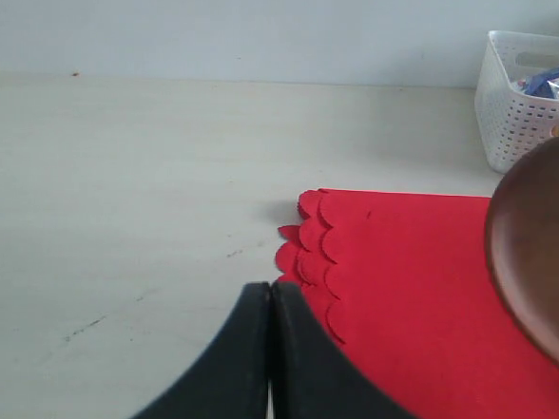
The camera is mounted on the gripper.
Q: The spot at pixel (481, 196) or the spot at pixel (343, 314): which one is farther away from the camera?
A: the spot at pixel (481, 196)
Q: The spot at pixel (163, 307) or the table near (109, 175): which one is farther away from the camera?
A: the table near (109, 175)
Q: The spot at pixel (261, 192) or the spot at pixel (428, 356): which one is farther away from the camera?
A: the spot at pixel (261, 192)
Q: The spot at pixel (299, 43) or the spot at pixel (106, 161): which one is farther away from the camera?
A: the spot at pixel (299, 43)
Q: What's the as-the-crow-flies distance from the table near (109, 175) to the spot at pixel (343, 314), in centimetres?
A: 26.1 centimetres
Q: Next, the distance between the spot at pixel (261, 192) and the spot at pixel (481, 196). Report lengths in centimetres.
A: 20.6 centimetres
